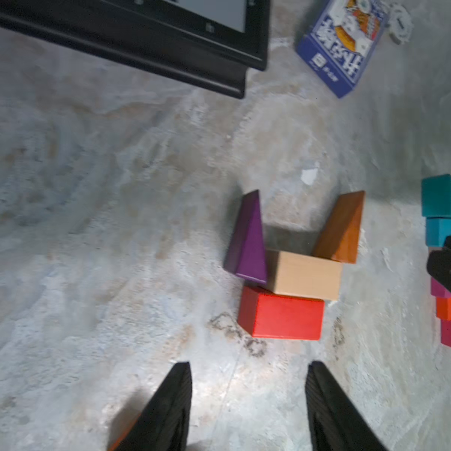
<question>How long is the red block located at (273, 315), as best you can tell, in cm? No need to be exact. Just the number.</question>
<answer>6</answer>
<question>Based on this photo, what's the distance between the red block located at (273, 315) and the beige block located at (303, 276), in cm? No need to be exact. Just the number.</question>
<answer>3</answer>
